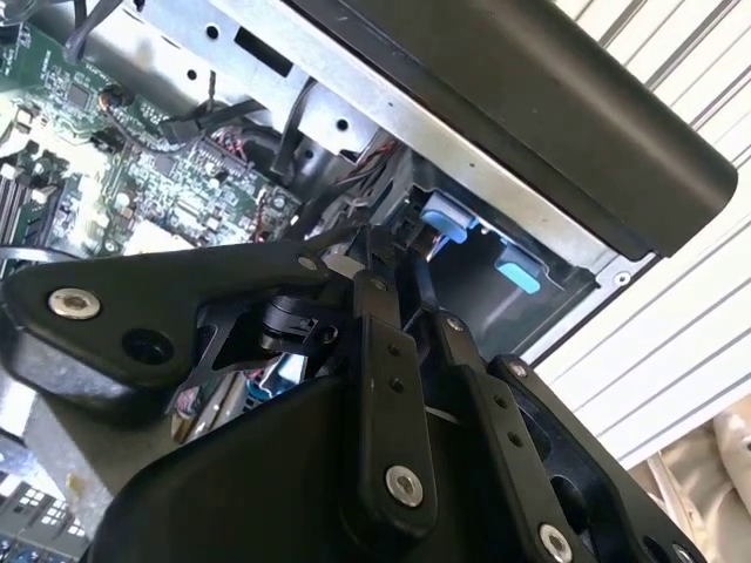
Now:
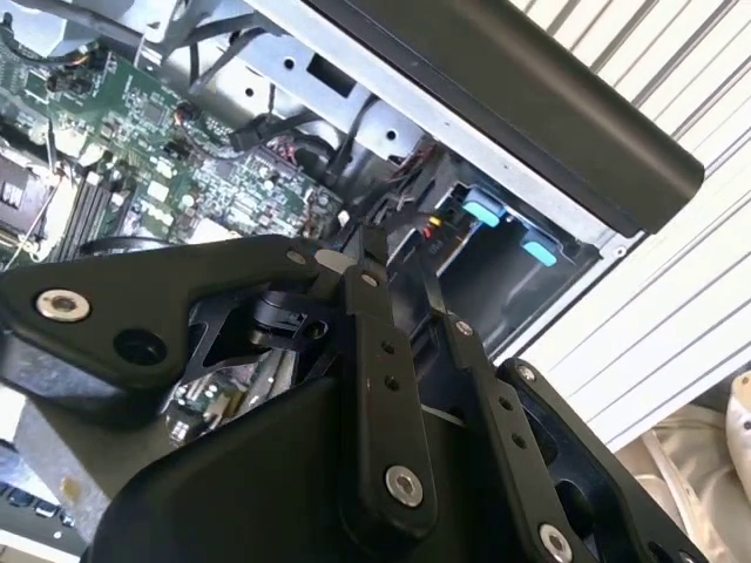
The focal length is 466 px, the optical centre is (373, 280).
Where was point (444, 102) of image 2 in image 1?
[386, 75]
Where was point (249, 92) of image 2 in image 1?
[191, 74]
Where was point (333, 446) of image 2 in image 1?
on the gripper
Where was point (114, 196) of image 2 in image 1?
[34, 193]
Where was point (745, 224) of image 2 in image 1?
out of view
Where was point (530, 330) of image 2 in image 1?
hidden
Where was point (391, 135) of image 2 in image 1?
[342, 125]
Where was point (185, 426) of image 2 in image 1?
hidden
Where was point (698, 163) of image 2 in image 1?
[730, 165]
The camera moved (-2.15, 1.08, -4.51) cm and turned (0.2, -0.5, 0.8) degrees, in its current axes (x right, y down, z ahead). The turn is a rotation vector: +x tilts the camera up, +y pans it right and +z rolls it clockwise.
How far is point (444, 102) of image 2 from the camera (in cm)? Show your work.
Match in image 1: (386, 75)
Lens distortion: small
Without the rotation = (386, 75) rotated by (-0.2, 0.5, -0.8) degrees = (387, 77)
Shift in x = 387 - 444 = -57 px
Pixels from centre = 387 - 373 = 14 px
Depth = (focal length × move right - pixels from centre × move ahead) / shift = (466 × (-2.15) - 14 × (-4.51)) / (-57) = (-1001.9 - (-63.14)) / (-57) = -938.76 / (-57) = 16.5 cm
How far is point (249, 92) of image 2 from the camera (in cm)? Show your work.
Match in image 1: (191, 74)
Lens distortion: small
Without the rotation = (191, 74) rotated by (-0.2, 0.5, -0.8) degrees = (193, 79)
Shift in x = 193 - 249 = -56 px
Pixels from centre = 193 - 373 = -180 px
Depth = (focal length × move right - pixels from centre × move ahead) / shift = (466 × (-2.15) - (-180) × (-4.51)) / (-56) = (-1001.9 - 811.8) / (-56) = -1813.7 / (-56) = 32.4 cm
